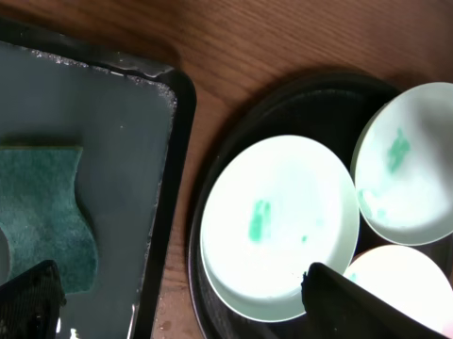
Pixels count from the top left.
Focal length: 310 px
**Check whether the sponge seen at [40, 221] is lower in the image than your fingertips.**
no

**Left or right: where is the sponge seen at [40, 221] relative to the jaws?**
left

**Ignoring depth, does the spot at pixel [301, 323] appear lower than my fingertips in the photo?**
yes

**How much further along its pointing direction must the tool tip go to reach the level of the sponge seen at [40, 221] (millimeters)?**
120 mm

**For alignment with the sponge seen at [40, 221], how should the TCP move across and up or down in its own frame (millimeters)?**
left 108 mm / down 65 mm

